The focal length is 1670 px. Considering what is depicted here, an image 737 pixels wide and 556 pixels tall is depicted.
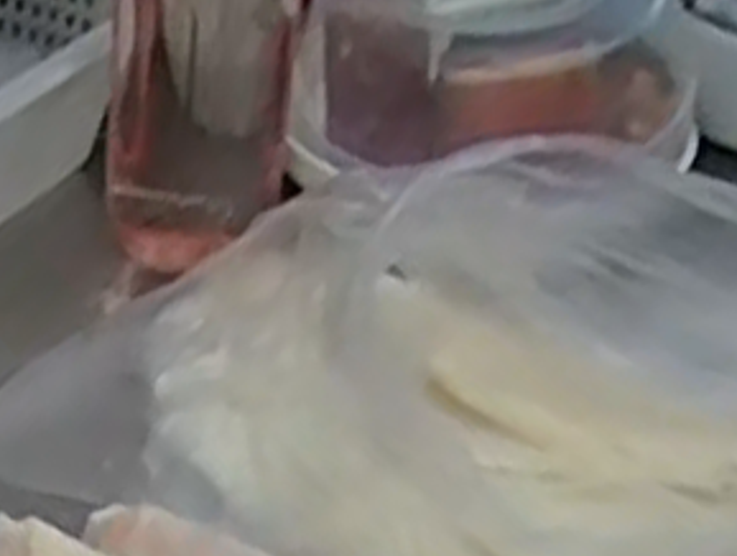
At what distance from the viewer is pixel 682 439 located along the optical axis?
67.2 cm

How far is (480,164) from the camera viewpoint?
61.4 cm

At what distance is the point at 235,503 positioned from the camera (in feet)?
1.99

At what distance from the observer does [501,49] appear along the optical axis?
80.1 cm

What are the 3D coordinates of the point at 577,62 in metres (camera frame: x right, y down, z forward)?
(0.099, -0.103, 0.822)

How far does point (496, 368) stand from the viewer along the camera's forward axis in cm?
66.5

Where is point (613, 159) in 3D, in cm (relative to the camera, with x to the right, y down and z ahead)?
(9.3, -4.5, 65.4)

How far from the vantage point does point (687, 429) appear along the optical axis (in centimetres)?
67.5

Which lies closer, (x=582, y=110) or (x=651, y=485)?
(x=651, y=485)

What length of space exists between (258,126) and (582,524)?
9.83 inches

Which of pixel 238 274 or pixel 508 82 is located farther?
pixel 508 82

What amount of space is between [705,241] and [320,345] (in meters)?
0.17

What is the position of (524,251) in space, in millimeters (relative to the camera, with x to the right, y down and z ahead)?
(59, -10, 648)

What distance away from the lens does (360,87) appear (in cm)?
79.3

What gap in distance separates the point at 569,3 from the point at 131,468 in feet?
1.17

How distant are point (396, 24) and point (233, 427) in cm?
26.9

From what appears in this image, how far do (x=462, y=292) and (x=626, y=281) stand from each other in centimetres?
6.8

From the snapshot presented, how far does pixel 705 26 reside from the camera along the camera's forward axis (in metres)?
0.86

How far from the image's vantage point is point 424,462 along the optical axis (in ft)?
1.95

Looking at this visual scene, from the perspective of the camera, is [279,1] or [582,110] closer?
[279,1]

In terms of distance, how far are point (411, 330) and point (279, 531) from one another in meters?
0.11
